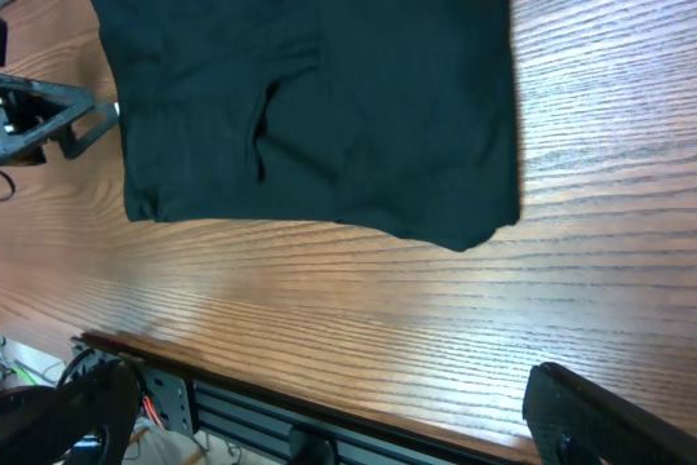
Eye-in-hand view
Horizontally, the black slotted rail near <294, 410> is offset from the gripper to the left.
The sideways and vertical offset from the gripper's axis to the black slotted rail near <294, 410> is 32 millimeters to the left and 221 millimeters down.
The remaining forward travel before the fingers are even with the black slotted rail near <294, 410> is 193 millimeters.
